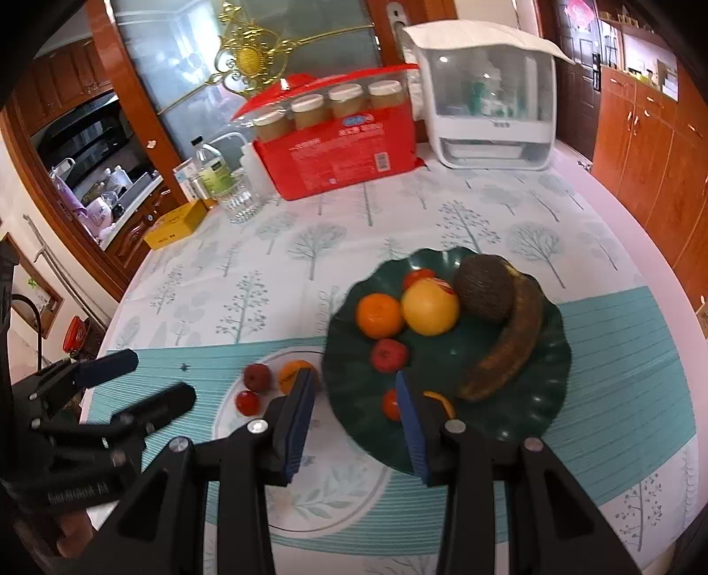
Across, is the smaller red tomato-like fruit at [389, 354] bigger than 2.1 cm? yes
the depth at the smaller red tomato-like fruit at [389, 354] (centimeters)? The depth of the smaller red tomato-like fruit at [389, 354] is 23.4 cm.
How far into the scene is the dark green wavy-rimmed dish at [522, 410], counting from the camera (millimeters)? The dark green wavy-rimmed dish at [522, 410] appears at a camera distance of 181 mm.
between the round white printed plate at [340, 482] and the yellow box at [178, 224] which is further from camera Of the round white printed plate at [340, 482] and the yellow box at [178, 224], the one sitting further away is the yellow box.
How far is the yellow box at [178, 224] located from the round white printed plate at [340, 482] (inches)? Taking depth into account, the yellow box at [178, 224] and the round white printed plate at [340, 482] are 25.4 in apart.
